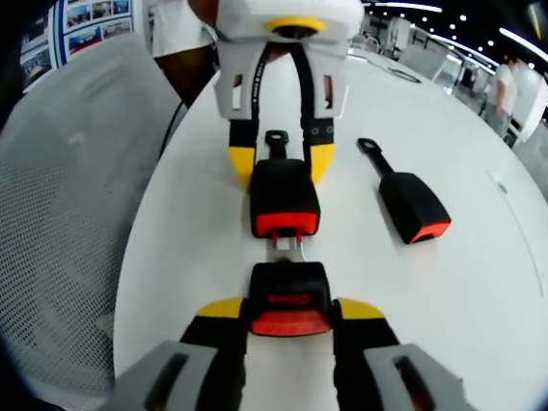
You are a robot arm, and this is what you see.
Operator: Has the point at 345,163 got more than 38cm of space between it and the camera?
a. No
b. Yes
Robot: a.
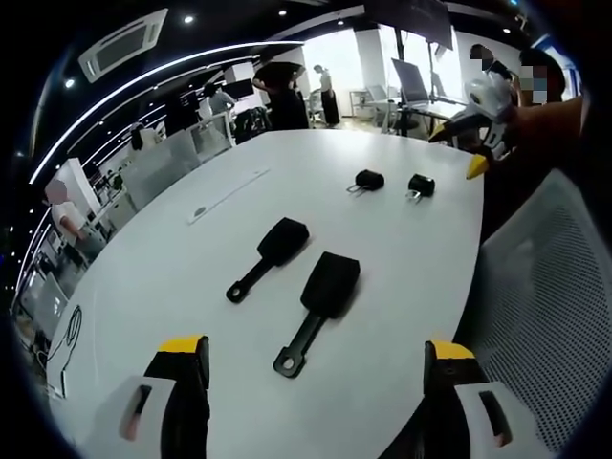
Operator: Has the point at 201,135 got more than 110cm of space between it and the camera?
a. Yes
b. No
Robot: a.
